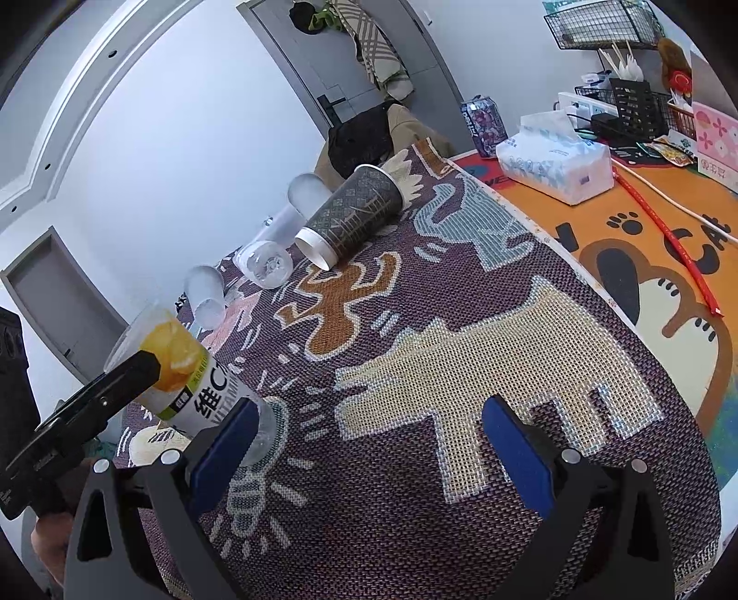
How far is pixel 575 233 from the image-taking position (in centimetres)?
20.8

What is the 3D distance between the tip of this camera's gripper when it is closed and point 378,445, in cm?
5.4

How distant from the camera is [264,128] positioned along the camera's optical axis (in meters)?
1.414

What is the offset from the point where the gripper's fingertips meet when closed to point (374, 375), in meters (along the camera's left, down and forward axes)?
(-0.003, 0.005, 0.066)

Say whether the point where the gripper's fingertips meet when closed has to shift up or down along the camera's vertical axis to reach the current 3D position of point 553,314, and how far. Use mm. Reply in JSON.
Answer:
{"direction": "up", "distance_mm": 38}

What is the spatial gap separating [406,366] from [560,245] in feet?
0.553

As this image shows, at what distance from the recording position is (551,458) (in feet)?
0.210

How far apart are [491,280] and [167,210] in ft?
7.603

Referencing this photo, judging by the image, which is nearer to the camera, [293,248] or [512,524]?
[512,524]

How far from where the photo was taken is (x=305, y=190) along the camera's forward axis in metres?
0.480

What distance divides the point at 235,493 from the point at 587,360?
26.5cm

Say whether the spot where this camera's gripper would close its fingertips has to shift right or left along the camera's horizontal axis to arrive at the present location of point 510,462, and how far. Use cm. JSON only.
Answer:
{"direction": "right", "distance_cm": 5.0}

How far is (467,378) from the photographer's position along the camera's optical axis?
0.536 ft

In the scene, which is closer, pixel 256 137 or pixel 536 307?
pixel 536 307

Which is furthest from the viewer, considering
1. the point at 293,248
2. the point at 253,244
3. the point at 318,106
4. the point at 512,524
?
the point at 318,106

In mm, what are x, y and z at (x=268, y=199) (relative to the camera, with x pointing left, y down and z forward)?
(682, -794, 1731)

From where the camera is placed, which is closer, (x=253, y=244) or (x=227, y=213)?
(x=253, y=244)

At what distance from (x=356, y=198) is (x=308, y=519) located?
1.095ft

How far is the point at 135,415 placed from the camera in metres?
0.352

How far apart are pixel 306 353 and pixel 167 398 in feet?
0.471

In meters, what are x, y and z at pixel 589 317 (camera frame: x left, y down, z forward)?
(-0.136, 0.001, 0.136)

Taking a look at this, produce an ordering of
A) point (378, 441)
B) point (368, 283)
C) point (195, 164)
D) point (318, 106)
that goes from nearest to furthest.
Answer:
point (378, 441) → point (368, 283) → point (318, 106) → point (195, 164)

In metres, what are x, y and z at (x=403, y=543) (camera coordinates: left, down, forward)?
(-0.018, 0.116, 0.110)

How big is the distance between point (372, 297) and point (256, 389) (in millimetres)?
146

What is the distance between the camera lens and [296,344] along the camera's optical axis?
0.283 m

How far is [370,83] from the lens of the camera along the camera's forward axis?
127.6 centimetres

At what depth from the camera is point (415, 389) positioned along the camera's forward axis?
0.176m
